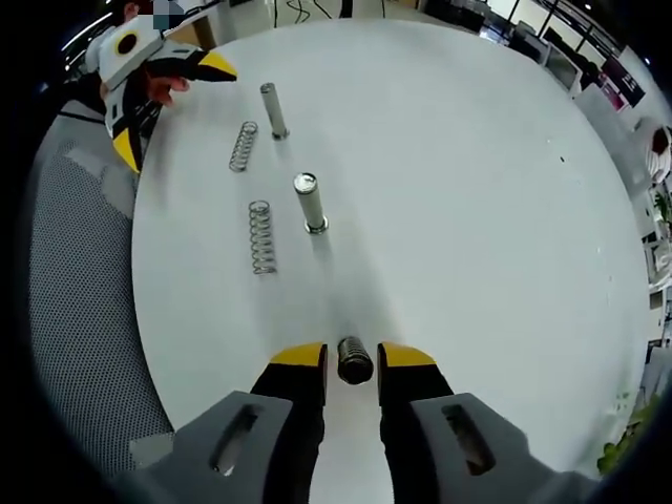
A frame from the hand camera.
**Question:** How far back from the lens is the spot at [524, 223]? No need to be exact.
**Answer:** 0.17 m

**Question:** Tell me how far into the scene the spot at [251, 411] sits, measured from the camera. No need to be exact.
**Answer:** 0.05 m

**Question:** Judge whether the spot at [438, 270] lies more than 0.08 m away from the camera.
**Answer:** Yes

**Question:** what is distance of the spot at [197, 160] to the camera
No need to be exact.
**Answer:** 0.18 m

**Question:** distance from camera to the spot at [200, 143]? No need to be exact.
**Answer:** 0.19 m

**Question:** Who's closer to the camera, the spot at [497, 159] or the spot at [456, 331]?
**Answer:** The spot at [456, 331]

